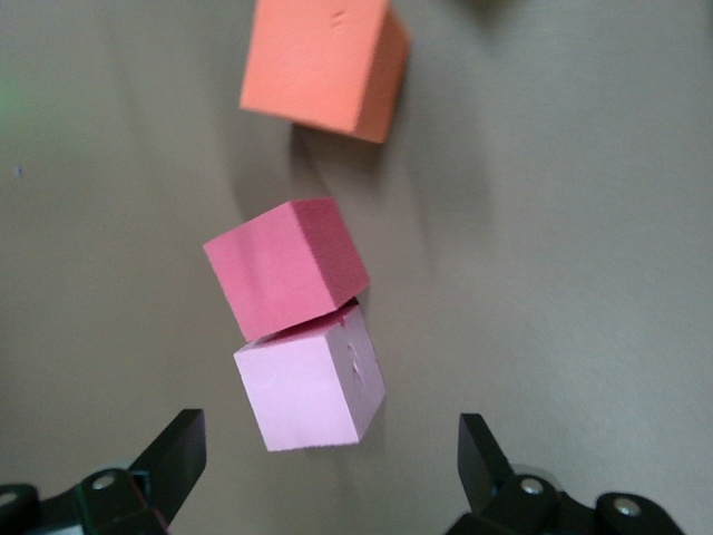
What's nearer the camera in this picture, the point at 55,274 or the point at 617,465? Answer in a sentence.
Answer:
The nearer one is the point at 617,465.
how much further is the point at 202,175 than the point at 525,208 from the cam
Give it in centimetres. Tell me briefly.
Answer:
About 5.7 cm.
For the point at 343,187 and the point at 465,28, how much farther from the camera is the first (centimetres)? Tell me briefly.
Answer:
About 3.7 cm further away.
How far back from the lens is the point at 674,64 (centimetres)? Answer in a sentence.
Answer:
I'd say 20.6 cm.
